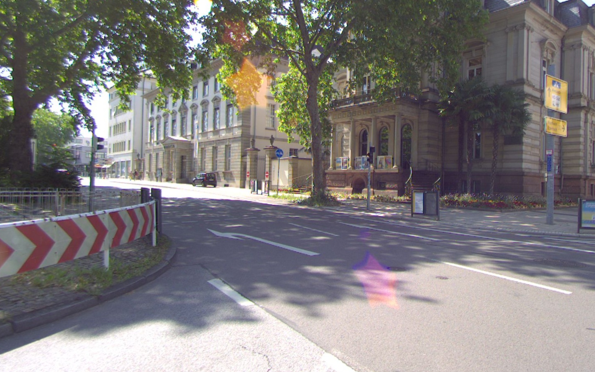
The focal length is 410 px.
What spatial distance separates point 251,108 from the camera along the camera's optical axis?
4494cm

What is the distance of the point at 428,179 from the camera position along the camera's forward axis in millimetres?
25541

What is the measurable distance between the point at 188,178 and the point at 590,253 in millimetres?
51237

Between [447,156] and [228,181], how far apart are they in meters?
25.6

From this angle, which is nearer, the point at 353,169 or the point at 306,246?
the point at 306,246

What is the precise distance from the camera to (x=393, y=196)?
2496 centimetres

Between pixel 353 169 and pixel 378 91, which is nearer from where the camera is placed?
pixel 378 91

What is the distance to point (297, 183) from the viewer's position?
36.5m

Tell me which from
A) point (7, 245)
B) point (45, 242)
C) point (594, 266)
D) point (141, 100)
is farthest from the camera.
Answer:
point (141, 100)

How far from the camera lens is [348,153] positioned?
30.1m

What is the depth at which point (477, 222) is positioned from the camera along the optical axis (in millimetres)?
14207

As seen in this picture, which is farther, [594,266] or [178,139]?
[178,139]

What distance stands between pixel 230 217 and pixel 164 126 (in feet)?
174

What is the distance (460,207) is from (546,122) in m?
6.53

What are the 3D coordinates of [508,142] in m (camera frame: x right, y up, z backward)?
(13.18, 2.59, -24.44)

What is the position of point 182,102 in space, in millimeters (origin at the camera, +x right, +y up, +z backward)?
(-15560, 10933, -56382)

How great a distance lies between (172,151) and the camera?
5504 centimetres

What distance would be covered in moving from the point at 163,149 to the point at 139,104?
23.9m

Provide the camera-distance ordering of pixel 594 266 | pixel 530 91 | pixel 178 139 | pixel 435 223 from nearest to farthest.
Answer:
pixel 594 266 → pixel 435 223 → pixel 530 91 → pixel 178 139

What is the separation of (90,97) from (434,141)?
32.9 metres

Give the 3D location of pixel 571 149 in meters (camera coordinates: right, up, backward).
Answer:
(19.10, 2.45, -26.91)

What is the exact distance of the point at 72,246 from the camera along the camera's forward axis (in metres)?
5.46

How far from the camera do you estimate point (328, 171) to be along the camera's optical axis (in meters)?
31.6
